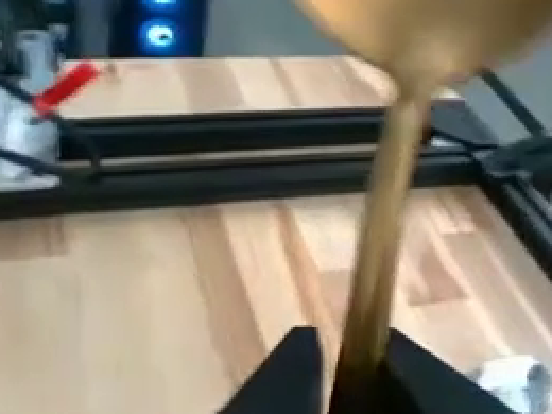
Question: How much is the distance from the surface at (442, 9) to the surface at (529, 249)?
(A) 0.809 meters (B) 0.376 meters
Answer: B

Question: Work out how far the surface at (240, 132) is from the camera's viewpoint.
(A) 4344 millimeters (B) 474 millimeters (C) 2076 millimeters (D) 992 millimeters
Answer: B

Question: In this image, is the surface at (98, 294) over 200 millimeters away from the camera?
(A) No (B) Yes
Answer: B

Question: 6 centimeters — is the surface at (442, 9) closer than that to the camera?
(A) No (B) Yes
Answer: A

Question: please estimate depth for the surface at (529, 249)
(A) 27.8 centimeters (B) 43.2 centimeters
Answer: B

